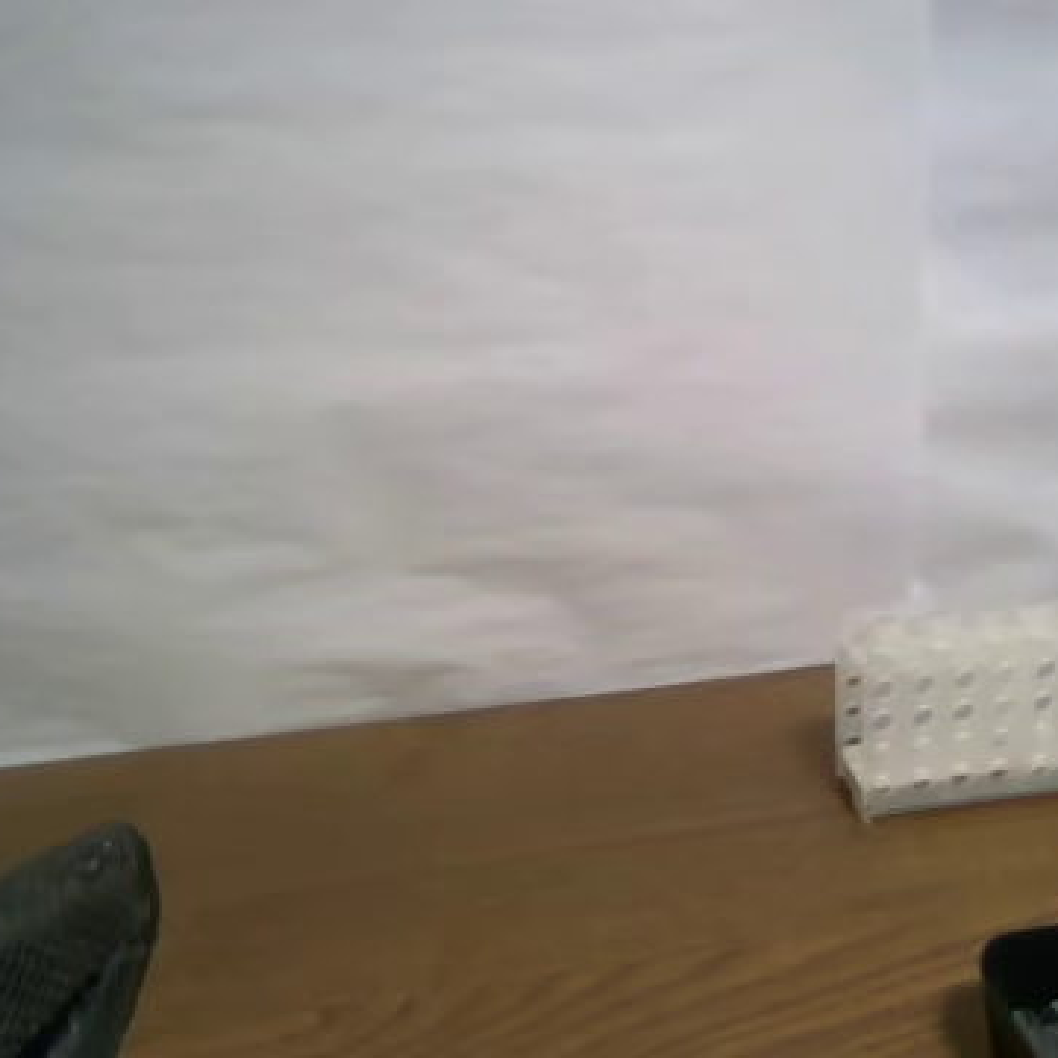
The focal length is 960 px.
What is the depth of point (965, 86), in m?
0.576
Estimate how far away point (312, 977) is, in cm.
44.1
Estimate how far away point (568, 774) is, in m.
0.586
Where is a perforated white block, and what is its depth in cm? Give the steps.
Location: (1015, 703)
Edge pixels: (1009, 614), (1020, 795)
Size in the image = sqrt((1020 - 1009)**2 + (795 - 614)**2) = 181 px
Real size ~ 10.1 cm
Depth = focal length * real size / size in the image = 960 * 10.1 / 181 = 53.6 cm
